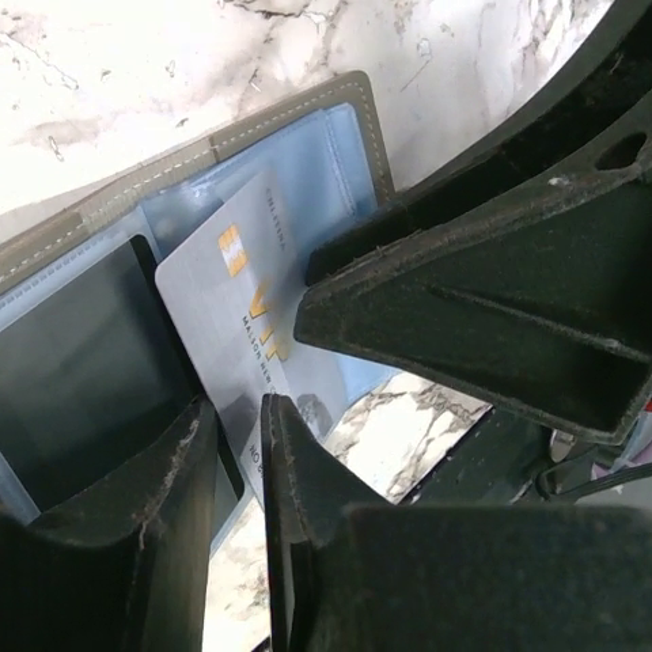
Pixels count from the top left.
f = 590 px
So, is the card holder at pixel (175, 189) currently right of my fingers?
No
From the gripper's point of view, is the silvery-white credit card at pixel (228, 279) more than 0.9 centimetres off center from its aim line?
Yes
